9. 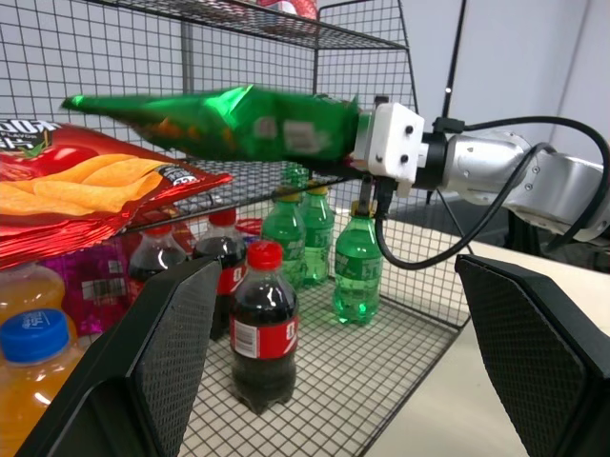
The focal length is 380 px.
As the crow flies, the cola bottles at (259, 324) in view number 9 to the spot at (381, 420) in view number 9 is 14.7 cm.
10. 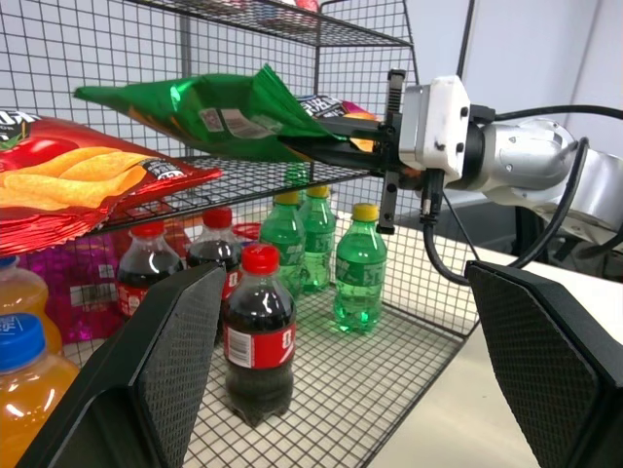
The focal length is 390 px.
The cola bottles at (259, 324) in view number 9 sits 30.2 cm from the camera.
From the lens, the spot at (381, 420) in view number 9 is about 33.7 cm away.
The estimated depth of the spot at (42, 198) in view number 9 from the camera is 16.7 cm.
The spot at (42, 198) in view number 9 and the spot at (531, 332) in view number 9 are 19.0 cm apart.
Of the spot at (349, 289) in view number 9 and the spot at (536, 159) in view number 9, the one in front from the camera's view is the spot at (536, 159) in view number 9.
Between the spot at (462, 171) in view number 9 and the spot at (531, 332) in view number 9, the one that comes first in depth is the spot at (531, 332) in view number 9.
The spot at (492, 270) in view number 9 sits 8.7 cm from the camera.
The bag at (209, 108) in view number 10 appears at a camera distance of 25.3 cm.
